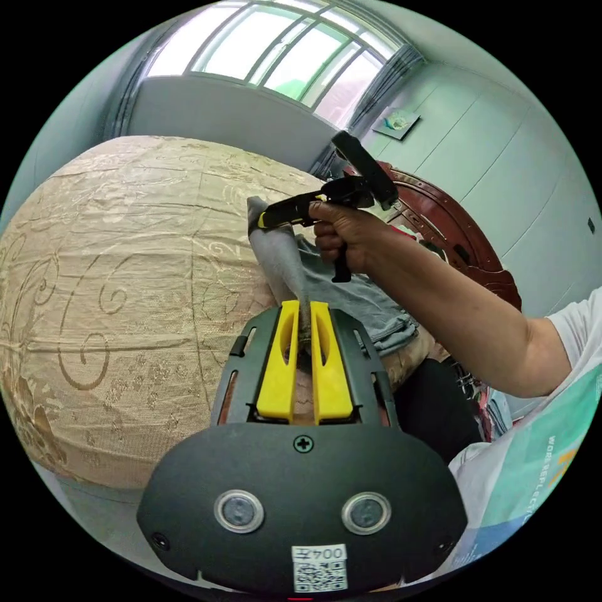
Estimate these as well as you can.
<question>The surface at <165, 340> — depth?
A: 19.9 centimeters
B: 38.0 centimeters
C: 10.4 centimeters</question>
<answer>A</answer>
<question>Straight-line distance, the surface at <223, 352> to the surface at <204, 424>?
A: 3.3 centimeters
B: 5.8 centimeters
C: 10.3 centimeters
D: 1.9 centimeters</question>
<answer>C</answer>
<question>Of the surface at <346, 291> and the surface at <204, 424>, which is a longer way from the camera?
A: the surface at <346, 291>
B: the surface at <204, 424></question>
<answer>A</answer>
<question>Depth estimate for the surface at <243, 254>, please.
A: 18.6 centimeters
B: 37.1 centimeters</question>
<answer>B</answer>
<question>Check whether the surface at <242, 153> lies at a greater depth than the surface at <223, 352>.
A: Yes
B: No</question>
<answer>A</answer>
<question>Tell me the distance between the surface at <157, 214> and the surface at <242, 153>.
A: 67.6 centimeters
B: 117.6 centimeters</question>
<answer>B</answer>
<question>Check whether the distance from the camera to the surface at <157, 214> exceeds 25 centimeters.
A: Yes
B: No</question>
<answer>A</answer>
